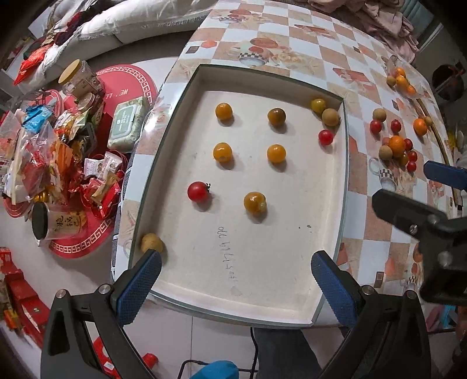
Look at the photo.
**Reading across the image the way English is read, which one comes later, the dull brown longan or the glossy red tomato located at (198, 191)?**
The dull brown longan.

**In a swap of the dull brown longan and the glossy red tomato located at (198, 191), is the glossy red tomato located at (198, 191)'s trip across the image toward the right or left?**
Right.

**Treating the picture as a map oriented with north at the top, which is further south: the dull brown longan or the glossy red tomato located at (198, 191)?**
The glossy red tomato.

